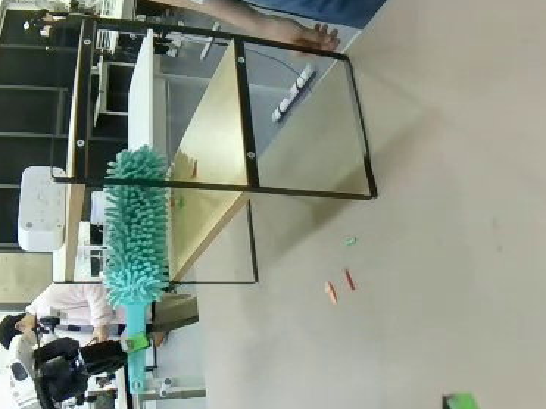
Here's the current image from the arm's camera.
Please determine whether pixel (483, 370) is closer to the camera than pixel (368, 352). yes
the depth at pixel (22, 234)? about 69.7 centimetres
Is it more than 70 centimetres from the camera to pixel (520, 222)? no
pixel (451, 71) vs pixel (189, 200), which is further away pixel (189, 200)
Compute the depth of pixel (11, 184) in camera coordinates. about 606.1 centimetres
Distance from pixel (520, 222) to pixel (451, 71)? about 17.5 centimetres
